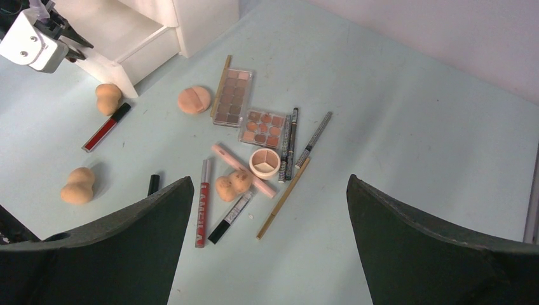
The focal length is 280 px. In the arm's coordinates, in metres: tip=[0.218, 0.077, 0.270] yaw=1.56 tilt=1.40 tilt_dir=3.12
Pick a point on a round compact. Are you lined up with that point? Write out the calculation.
Round compact: at (264, 161)
Spot straight below the gripper: (258, 257)
Offset right in the picture ≈ 0.006 m
Offset up in the picture ≈ 0.142 m
Picture right, in the arm's axes = (cos(yaw), sin(yaw)) = (cos(1.56), sin(1.56)) = (0.011, 1.000)
Picture up, in the arm's axes = (-sin(yaw), cos(yaw)) = (-1.000, 0.011)
Move = offset right × picture right + offset up × picture up = 0.006 × (0.011, 1.000) + 0.142 × (-1.000, 0.011) = (-0.142, 0.008) m
Goal = tip + move = (0.218, 0.077) + (-0.142, 0.008) = (0.076, 0.085) m
Distance to move = √((-0.142)² + 0.008²) = 0.142 m
Lined up (within 0.02 m)? 0.142 ≥ 0.02, so no
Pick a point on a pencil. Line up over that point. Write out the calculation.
Pencil: at (306, 163)
Spot straight below the gripper: (258, 257)
Offset right in the picture ≈ 0.074 m
Offset up in the picture ≈ 0.145 m
Picture right, in the arm's axes = (cos(yaw), sin(yaw)) = (cos(1.56), sin(1.56)) = (0.011, 1.000)
Picture up, in the arm's axes = (-sin(yaw), cos(yaw)) = (-1.000, 0.011)
Move = offset right × picture right + offset up × picture up = 0.074 × (0.011, 1.000) + 0.145 × (-1.000, 0.011) = (-0.144, 0.076) m
Goal = tip + move = (0.218, 0.077) + (-0.144, 0.076) = (0.074, 0.153) m
Distance to move = √((-0.144)² + 0.076²) = 0.163 m
Lined up to begin with (within 0.02 m)? 0.163 ≥ 0.02, so no
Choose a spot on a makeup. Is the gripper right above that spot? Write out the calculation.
Makeup: at (98, 136)
Spot straight below the gripper: (258, 257)
Offset right in the picture ≈ -0.267 m
Offset up in the picture ≈ 0.183 m
Picture right, in the arm's axes = (cos(yaw), sin(yaw)) = (cos(1.56), sin(1.56)) = (0.011, 1.000)
Picture up, in the arm's axes = (-sin(yaw), cos(yaw)) = (-1.000, 0.011)
Move = offset right × picture right + offset up × picture up = -0.267 × (0.011, 1.000) + 0.183 × (-1.000, 0.011) = (-0.186, -0.265) m
Goal = tip + move = (0.218, 0.077) + (-0.186, -0.265) = (0.032, -0.188) m
Distance to move = √((-0.186)² + (-0.265)²) = 0.324 m
Lined up (within 0.02 m)? 0.324 ≥ 0.02, so no
